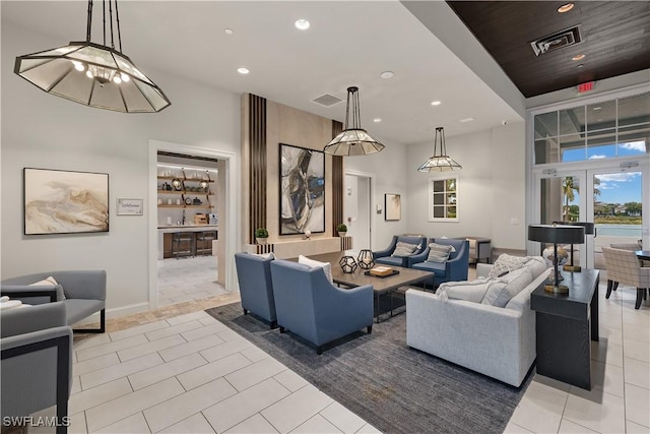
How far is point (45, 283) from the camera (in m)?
2.906
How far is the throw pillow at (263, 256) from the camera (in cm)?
355.9
